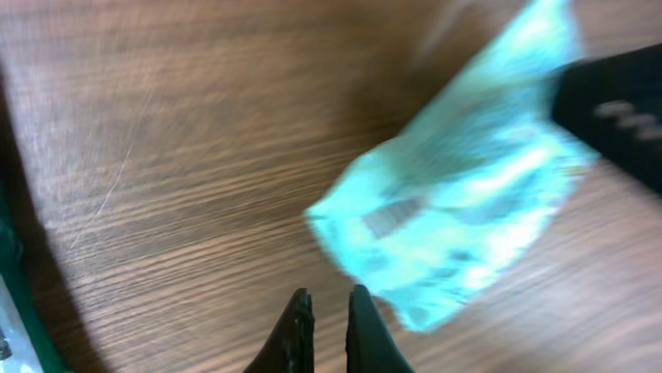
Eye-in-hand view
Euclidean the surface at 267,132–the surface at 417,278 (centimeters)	9
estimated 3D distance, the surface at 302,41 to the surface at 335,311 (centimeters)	11
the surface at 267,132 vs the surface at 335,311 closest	surface at 267,132
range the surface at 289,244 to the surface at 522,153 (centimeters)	10
